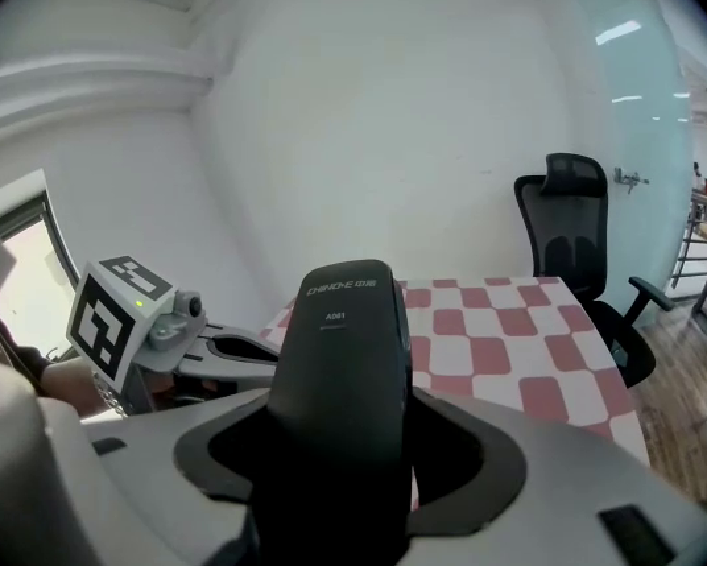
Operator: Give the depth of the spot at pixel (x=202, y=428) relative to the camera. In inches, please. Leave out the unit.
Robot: 1.9
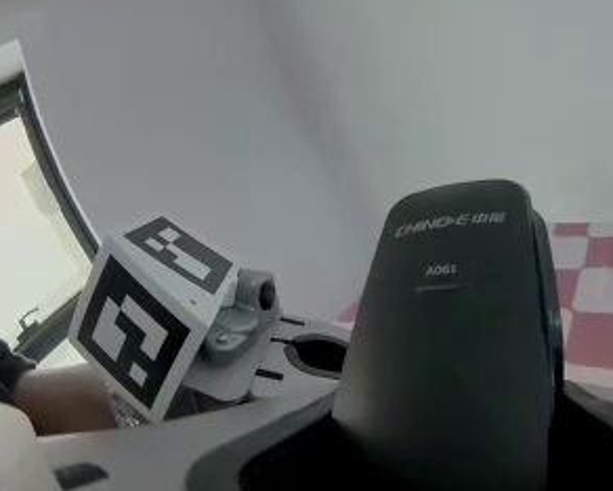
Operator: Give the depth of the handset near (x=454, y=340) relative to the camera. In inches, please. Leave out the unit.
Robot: 3.0
